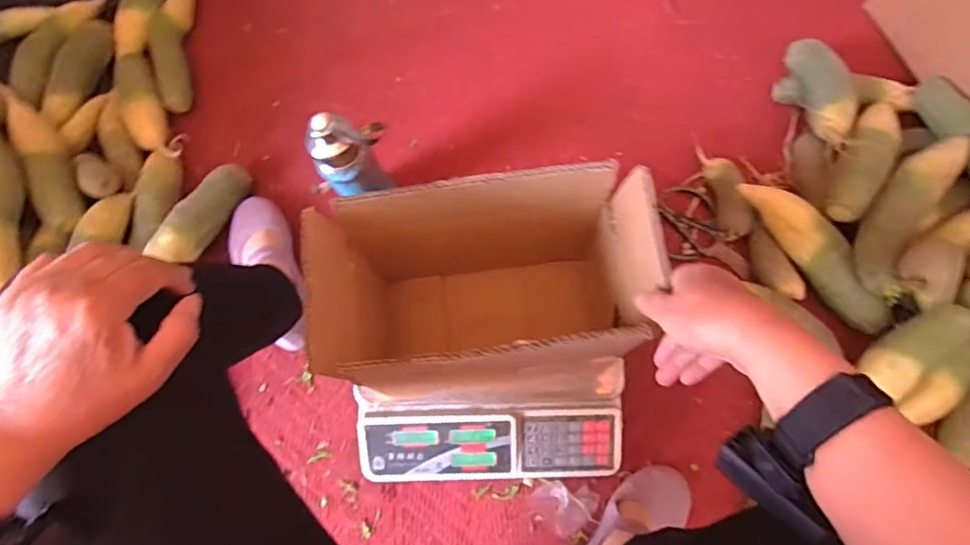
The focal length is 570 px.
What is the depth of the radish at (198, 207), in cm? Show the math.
Edges: (238, 165), (164, 260)
Real span ≈ 17.2 cm
Apparent span = sqrt((238 - 164)^2 + (260 - 165)^2) = 120 px
Distance = focal length * real span / apparent span = 570 * 17.2 / 120 = 81.7 cm
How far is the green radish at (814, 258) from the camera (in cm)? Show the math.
Edges: (762, 185), (879, 332)
Real span ≈ 24.9 cm
Apparent span = sqrt((879 - 762)^2 + (332 - 185)^2) = 188 px
Distance = focal length * real span / apparent span = 570 * 24.9 / 188 = 75.5 cm
